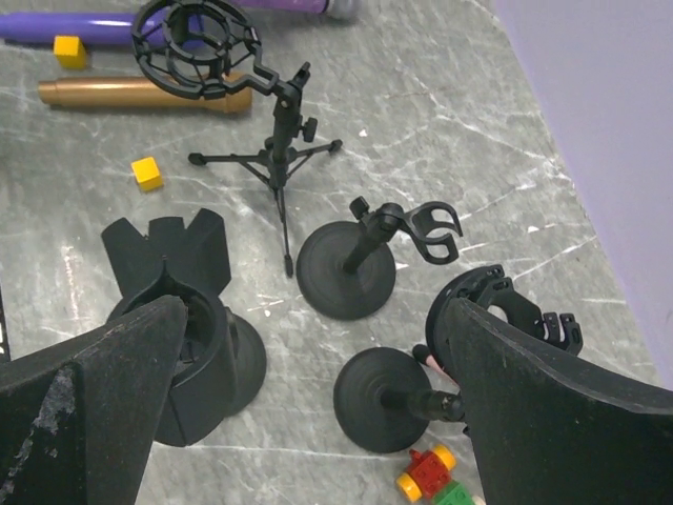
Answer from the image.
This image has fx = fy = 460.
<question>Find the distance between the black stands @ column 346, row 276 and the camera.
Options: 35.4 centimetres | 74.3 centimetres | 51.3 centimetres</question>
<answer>51.3 centimetres</answer>
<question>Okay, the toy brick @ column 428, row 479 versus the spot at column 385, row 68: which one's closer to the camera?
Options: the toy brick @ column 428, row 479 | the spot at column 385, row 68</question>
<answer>the toy brick @ column 428, row 479</answer>
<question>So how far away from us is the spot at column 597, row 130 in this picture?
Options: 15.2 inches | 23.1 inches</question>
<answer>23.1 inches</answer>
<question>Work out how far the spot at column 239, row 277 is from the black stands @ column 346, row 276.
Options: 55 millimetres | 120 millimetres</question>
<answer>120 millimetres</answer>
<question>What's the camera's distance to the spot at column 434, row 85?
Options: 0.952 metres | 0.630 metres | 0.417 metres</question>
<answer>0.630 metres</answer>
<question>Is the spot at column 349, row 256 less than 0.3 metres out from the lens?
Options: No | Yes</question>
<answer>No</answer>
